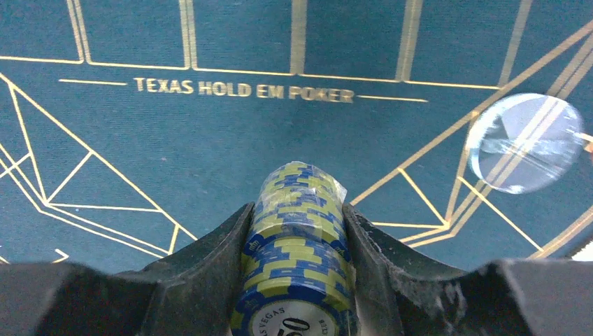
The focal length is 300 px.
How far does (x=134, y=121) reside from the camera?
0.192m

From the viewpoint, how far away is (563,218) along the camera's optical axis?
0.214 metres

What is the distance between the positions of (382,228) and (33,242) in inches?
10.40

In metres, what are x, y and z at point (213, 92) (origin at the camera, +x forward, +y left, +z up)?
(0.185, 0.052, 0.048)

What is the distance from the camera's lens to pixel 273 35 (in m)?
0.172

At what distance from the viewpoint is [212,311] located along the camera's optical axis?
0.239 ft

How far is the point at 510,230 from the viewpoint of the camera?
0.219 meters

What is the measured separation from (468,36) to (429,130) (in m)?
0.057

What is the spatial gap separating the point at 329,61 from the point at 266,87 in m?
0.040

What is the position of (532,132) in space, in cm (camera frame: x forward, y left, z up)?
(18.6, -14.5, 2.4)

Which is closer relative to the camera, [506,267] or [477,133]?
[506,267]

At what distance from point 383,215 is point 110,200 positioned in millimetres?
195

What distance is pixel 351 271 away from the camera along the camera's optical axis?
104mm

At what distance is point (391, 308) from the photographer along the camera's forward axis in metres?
0.062

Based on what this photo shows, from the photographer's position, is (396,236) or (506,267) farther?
(396,236)

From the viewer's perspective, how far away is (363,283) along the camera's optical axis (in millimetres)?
88

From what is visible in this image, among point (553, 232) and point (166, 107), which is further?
point (553, 232)

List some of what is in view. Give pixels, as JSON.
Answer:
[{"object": "clear round plastic disc", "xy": [524, 143]}]
